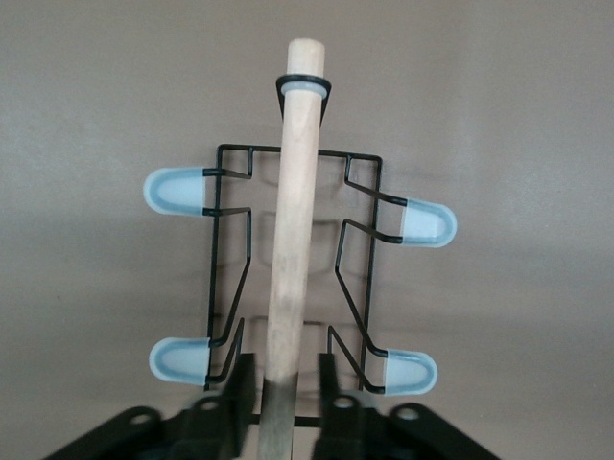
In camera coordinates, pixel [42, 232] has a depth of 29.9cm.
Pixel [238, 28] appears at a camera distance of 29.3cm.
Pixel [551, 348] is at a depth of 31.8cm.
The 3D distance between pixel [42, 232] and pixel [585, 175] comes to 45.1cm.
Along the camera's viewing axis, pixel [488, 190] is 30.8cm out.
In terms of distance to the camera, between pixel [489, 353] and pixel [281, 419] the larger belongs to pixel [489, 353].
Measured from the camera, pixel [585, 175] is 30.9cm away.
